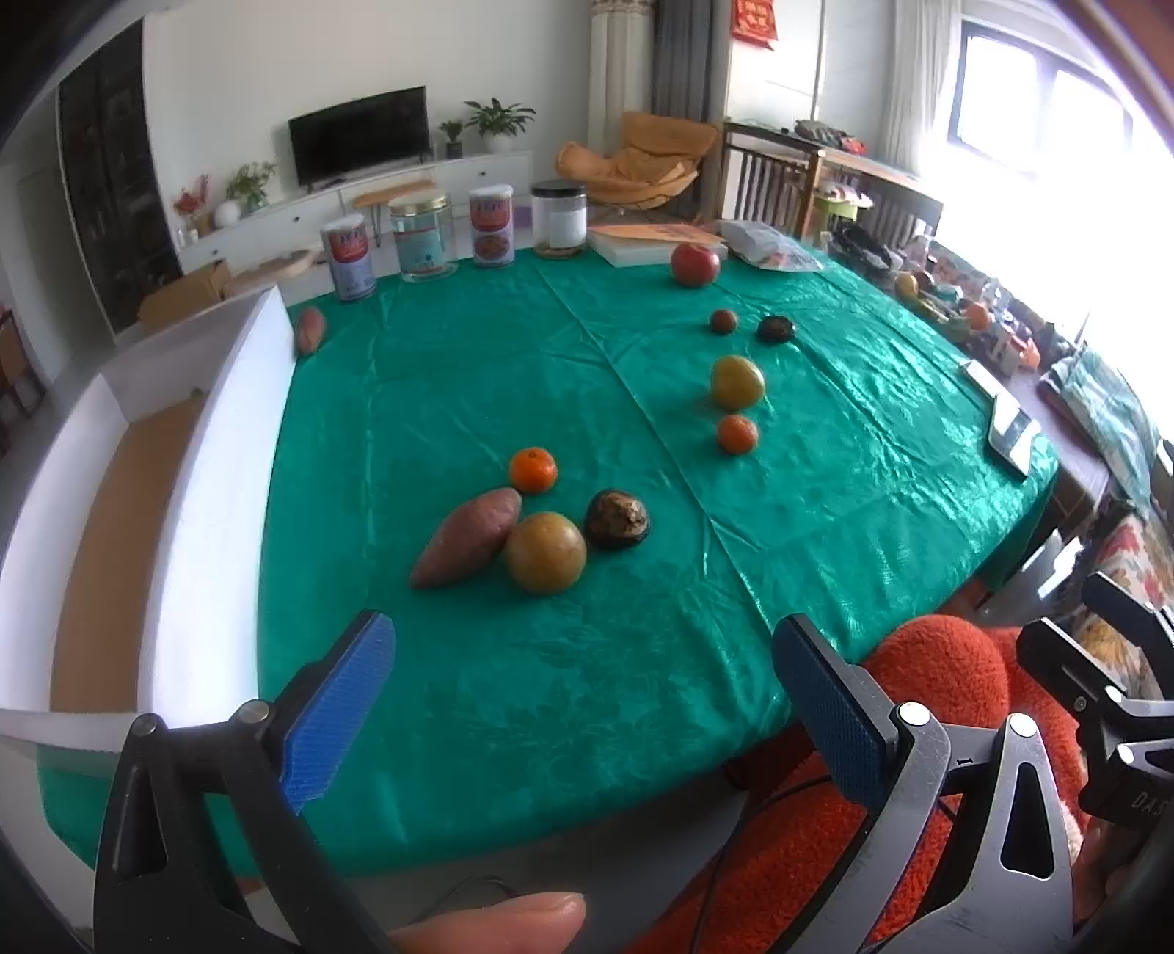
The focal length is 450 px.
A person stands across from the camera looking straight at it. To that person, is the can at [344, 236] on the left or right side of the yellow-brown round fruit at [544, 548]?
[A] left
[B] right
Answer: B
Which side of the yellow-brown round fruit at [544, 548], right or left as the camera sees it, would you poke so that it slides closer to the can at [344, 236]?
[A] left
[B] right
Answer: B
